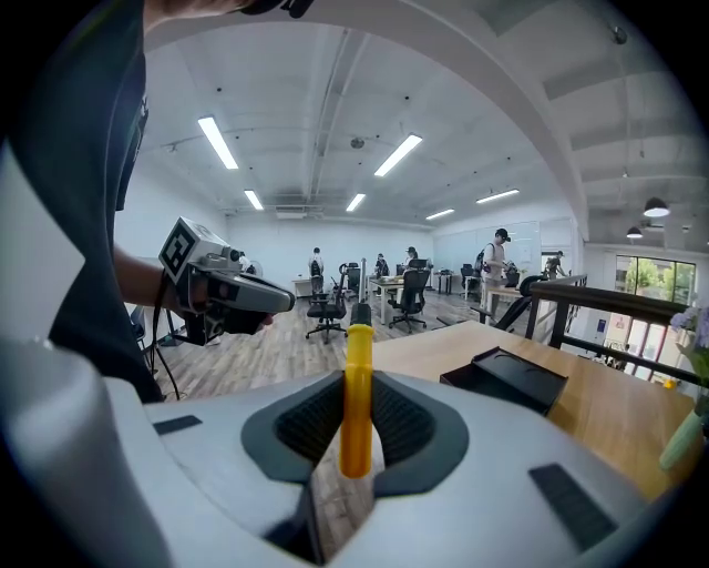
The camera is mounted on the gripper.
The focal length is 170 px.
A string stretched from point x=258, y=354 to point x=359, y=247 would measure 440cm.
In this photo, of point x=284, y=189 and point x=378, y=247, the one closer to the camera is point x=284, y=189.
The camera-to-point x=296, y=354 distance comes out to 204cm.
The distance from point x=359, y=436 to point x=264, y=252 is 556cm.
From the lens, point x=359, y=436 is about 9cm away.
